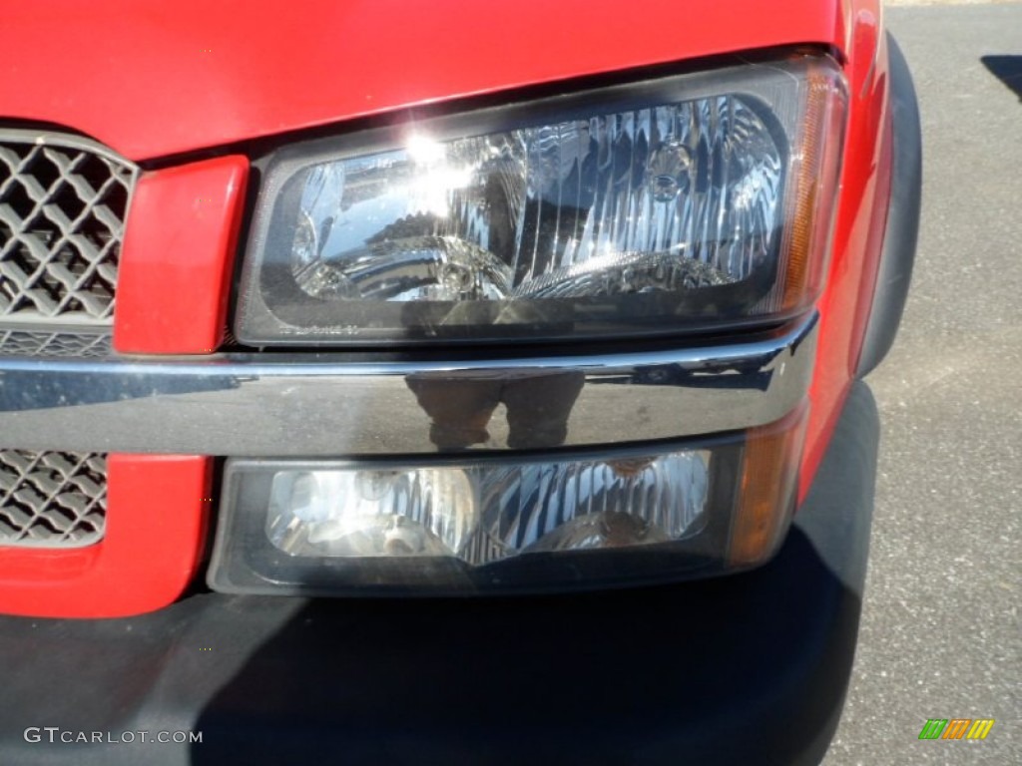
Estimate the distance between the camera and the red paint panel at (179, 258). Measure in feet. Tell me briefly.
About 4.2 feet from the camera.
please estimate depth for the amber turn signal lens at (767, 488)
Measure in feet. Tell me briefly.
Around 4.4 feet.
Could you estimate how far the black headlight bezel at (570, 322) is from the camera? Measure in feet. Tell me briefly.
Close to 4.3 feet.
